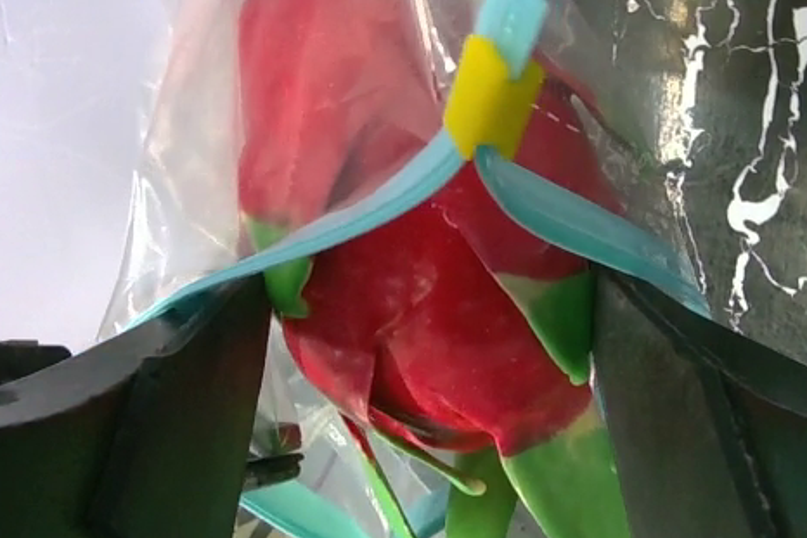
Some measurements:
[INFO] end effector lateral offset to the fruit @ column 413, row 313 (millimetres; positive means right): -3
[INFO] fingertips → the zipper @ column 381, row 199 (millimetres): 37
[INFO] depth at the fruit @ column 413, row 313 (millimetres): 135
